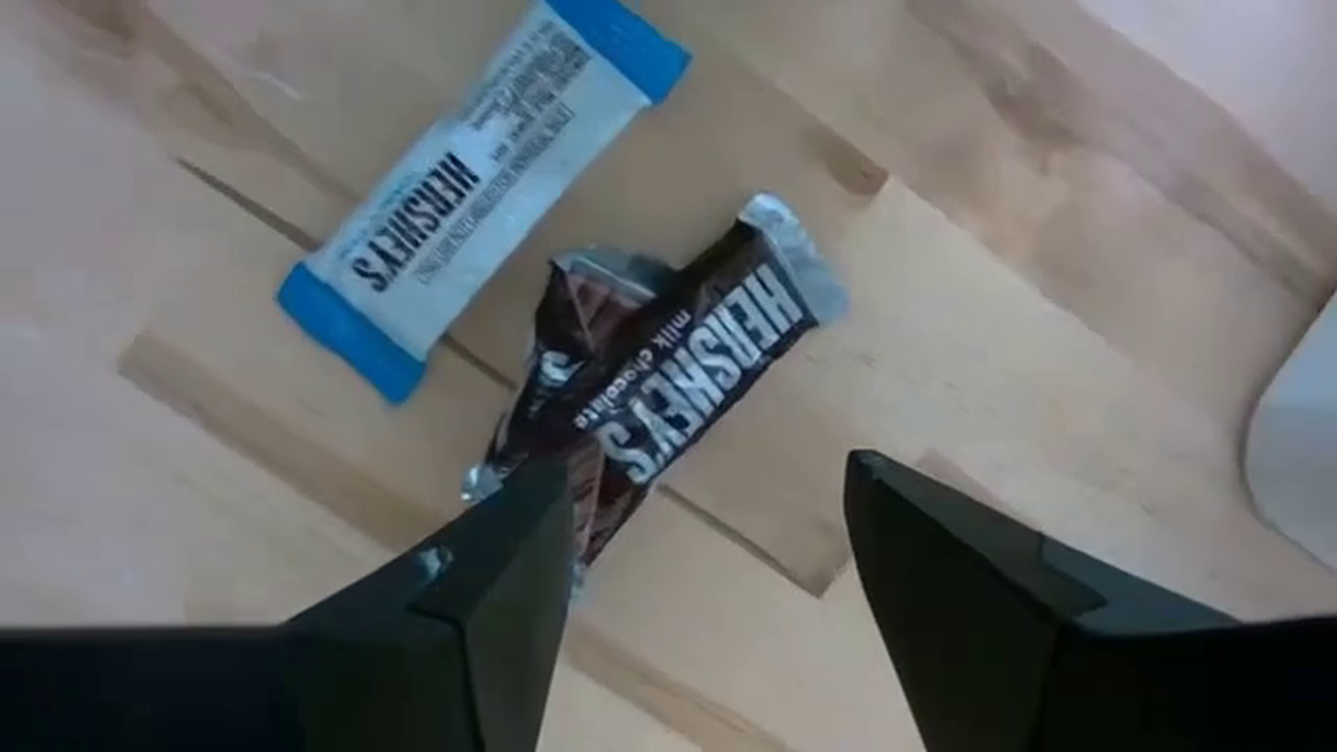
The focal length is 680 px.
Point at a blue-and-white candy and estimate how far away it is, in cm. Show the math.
Position in the image: (479, 193)
Opposite edges: (427, 133), (534, 224)
Size in the image = sqrt((534 - 427)**2 + (224 - 133)**2) = 140 px
Physical size ~ 2.7 cm
Distance from the camera = focal length * physical size / size in the image = 680 * 2.7 / 140 = 13.1 cm
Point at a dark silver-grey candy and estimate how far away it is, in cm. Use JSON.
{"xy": [667, 381], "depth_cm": 13.2}
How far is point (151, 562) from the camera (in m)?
0.143
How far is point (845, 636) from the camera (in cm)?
15.6
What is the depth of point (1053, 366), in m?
0.156
